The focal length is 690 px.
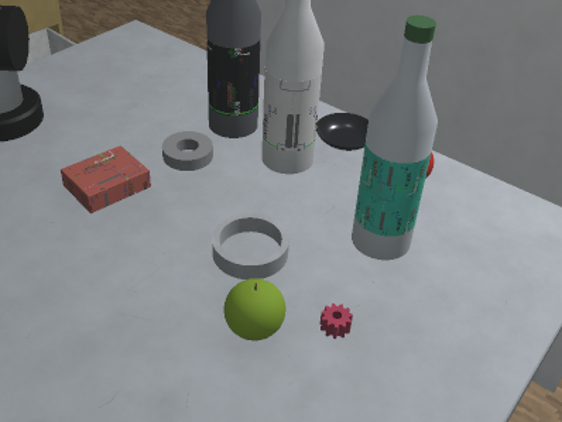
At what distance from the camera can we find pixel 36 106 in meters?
1.024

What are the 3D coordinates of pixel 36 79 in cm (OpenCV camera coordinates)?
(-40.3, -21.7, 114.5)

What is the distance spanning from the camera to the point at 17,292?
31.20 inches

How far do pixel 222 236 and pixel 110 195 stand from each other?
0.163 metres

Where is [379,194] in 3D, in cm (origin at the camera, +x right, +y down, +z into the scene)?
(11.3, -2.0, 79.7)

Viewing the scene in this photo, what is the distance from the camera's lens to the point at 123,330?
2.486ft

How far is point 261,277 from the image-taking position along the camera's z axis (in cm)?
82.4

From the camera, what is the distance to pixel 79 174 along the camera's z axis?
913 mm

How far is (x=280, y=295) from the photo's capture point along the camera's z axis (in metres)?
0.739

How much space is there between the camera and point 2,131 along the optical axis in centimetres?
99.5

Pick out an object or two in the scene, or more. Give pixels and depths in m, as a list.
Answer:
- bottle (233, 44): 0.943 m
- bowl (343, 130): 1.067 m

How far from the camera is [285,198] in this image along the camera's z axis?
94.2 centimetres
